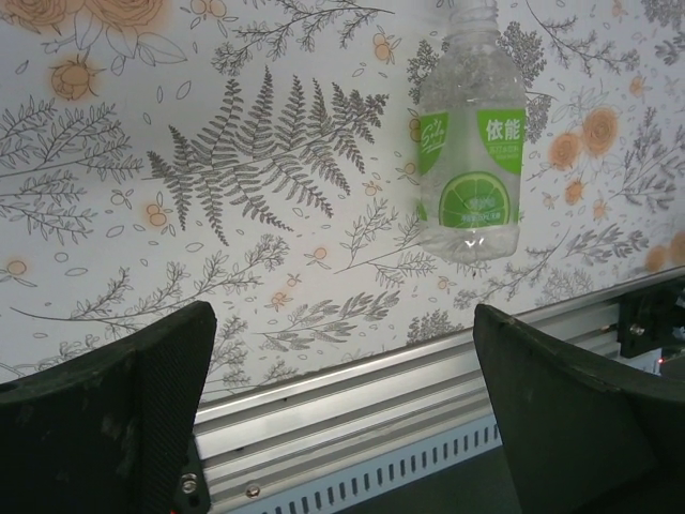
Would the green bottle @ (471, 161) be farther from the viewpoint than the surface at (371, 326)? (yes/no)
No
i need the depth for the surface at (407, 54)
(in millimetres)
Roughly 282 millimetres from the viewpoint.
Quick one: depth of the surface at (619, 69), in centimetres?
Depth: 34.9 centimetres.
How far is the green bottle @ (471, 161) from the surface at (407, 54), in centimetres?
roughly 9.1 centimetres
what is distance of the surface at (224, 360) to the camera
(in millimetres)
Somewhere near 286 millimetres.
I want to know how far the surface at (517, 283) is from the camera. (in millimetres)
I'd estimate 363 millimetres.
